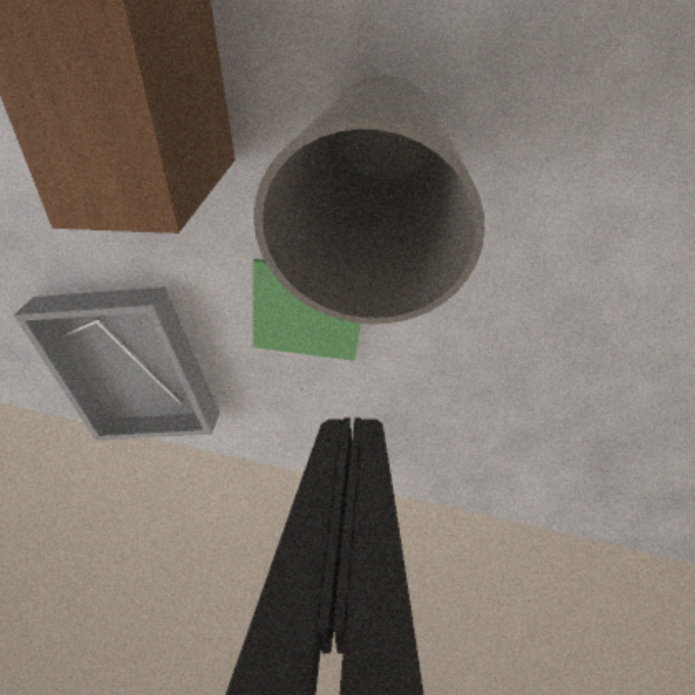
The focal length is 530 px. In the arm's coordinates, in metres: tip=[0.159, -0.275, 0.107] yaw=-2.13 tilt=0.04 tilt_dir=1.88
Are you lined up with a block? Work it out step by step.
Block: pixel (103, 73)
Where the gripper would land: (392, 117)
Offset right in the image: about -0.095 m
Offset up in the image: about 0.036 m
Image right, in the arm's axes = (cos(yaw), sin(yaw)) = (cos(-2.13), sin(-2.13)) = (-0.531, -0.848)
Image up, in the arm's axes = (-sin(yaw), cos(yaw)) = (0.848, -0.531)
Move = offset right * image right + offset up * image up = -0.095 * (-0.531, -0.848) + 0.036 * (0.848, -0.531) = (0.081, 0.061) m
Target = tip + move = (0.159, -0.275) + (0.081, 0.061) = (0.240, -0.214) m
Distance to move = sqrt(0.081^2 + 0.061^2) = 0.101 m
Lined up (within 0.02 m)? 0.101 >= 0.02, so no
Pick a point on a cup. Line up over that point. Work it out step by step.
Cup: pixel (370, 208)
Where the gripper would land: (392, 117)
Offset right in the image: about -0.010 m
Offset up in the image: about -0.035 m
Image right, in the arm's axes = (cos(yaw), sin(yaw)) = (cos(-2.13), sin(-2.13)) = (-0.531, -0.848)
Image up, in the arm's axes = (-sin(yaw), cos(yaw)) = (0.848, -0.531)
Move = offset right * image right + offset up * image up = -0.010 * (-0.531, -0.848) + (-0.035) * (0.848, -0.531) = (-0.024, 0.027) m
Target = tip + move = (0.159, -0.275) + (-0.024, 0.027) = (0.135, -0.248) m
Distance to move = sqrt((-0.024)^2 + 0.027^2) = 0.036 m
Lined up before moving (within 0.02 m)? 0.036 >= 0.02, so no
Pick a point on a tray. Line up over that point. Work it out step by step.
Tray: pixel (111, 372)
Where the gripper would land: (392, 117)
Offset right in the image: about -0.195 m
Offset up in the image: about -0.177 m
Image right, in the arm's axes = (cos(yaw), sin(yaw)) = (cos(-2.13), sin(-2.13)) = (-0.531, -0.848)
Image up, in the arm's axes = (-sin(yaw), cos(yaw)) = (0.848, -0.531)
Move = offset right * image right + offset up * image up = -0.195 * (-0.531, -0.848) + (-0.177) * (0.848, -0.531) = (-0.047, 0.259) m
Target = tip + move = (0.159, -0.275) + (-0.047, 0.259) = (0.112, -0.016) m
Distance to move = sqrt((-0.047)^2 + 0.259^2) = 0.263 m
Lined up before moving (within 0.02 m)? 0.263 >= 0.02, so no
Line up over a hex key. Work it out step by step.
Hex key: pixel (126, 349)
Where the gripper would land: (392, 117)
Offset right in the image: about -0.176 m
Offset up in the image: about -0.153 m
Image right, in the arm's axes = (cos(yaw), sin(yaw)) = (cos(-2.13), sin(-2.13)) = (-0.531, -0.848)
Image up, in the arm's axes = (-sin(yaw), cos(yaw)) = (0.848, -0.531)
Move = offset right * image right + offset up * image up = -0.176 * (-0.531, -0.848) + (-0.153) * (0.848, -0.531) = (-0.036, 0.230) m
Target = tip + move = (0.159, -0.275) + (-0.036, 0.230) = (0.123, -0.045) m
Distance to move = sqrt((-0.036)^2 + 0.230^2) = 0.233 m
Lined up before moving (within 0.02 m)? 0.233 >= 0.02, so no
